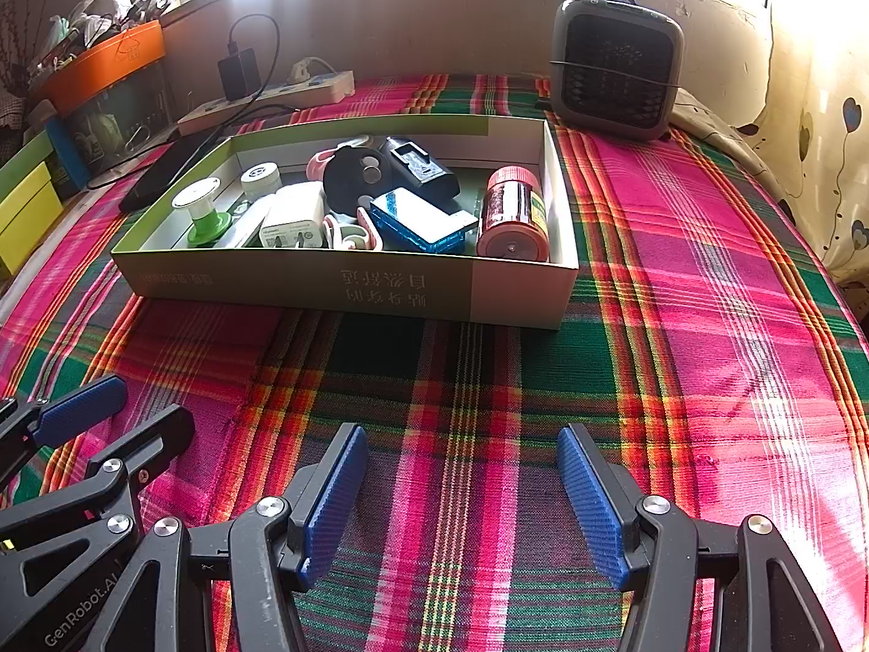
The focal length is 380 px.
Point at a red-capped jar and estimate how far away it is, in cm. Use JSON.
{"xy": [514, 218], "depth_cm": 14.9}
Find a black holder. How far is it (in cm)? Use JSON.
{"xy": [422, 169], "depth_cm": 19.9}
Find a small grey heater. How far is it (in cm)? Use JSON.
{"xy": [616, 70], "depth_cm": 25.0}
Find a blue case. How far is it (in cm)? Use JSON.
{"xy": [419, 221], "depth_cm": 17.3}
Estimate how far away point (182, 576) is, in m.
0.047
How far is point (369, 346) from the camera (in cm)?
15.1
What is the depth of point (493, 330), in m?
0.156
